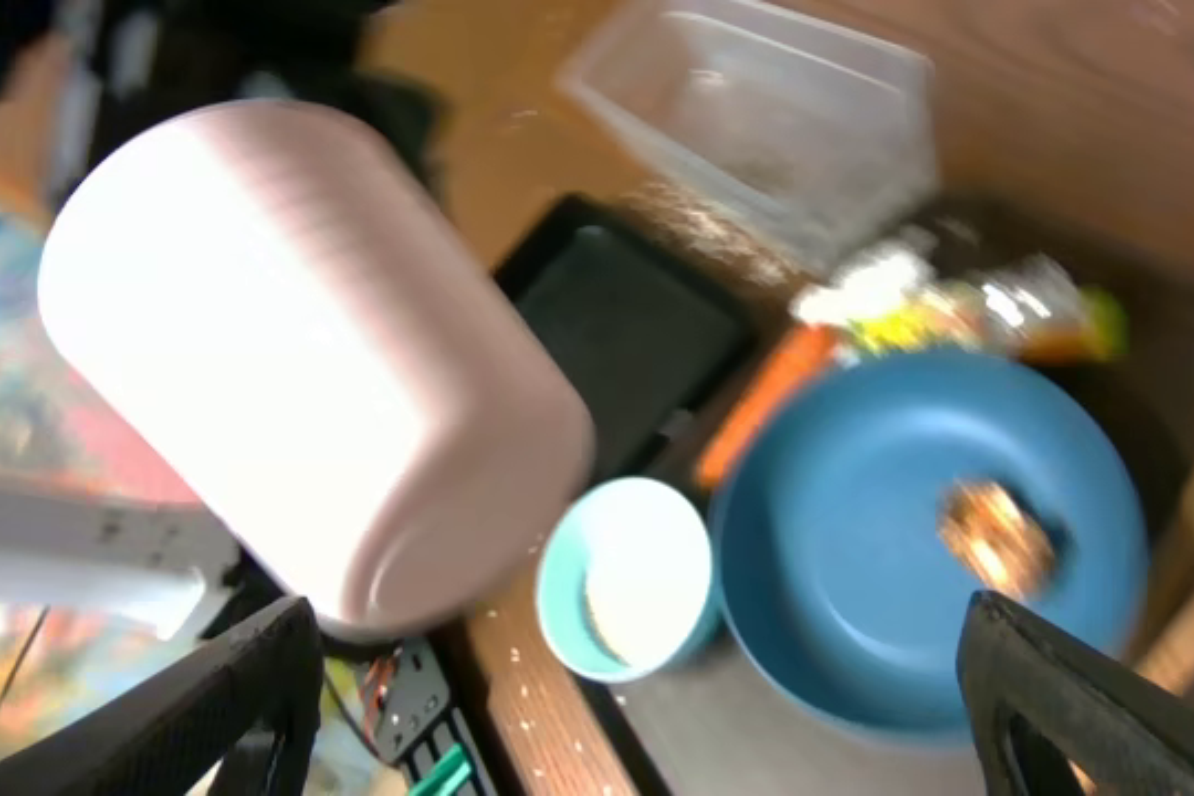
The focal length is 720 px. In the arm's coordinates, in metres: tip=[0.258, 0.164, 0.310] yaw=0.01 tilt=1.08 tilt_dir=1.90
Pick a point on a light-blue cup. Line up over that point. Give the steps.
Light-blue cup: at (635, 516)
Spot straight below the gripper: (998, 794)
Offset right in the image ≈ -0.177 m
Offset up in the image ≈ 0.161 m
Image right, in the arm's axes = (cos(yaw), sin(yaw)) = (cos(0.01), sin(0.01)) = (1.000, 0.010)
Image up, in the arm's axes = (-sin(yaw), cos(yaw)) = (-0.010, 1.000)
Move = offset right × image right + offset up × image up = -0.177 × (1.000, 0.010) + 0.161 × (-0.010, 1.000) = (-0.179, 0.159) m
Target = tip + move = (0.258, 0.164) + (-0.179, 0.159) = (0.079, 0.323) m
Distance to move = √((-0.179)² + 0.159²) = 0.239 m
Lined up before the move (within 0.02 m)? 0.239 ≥ 0.02, so no
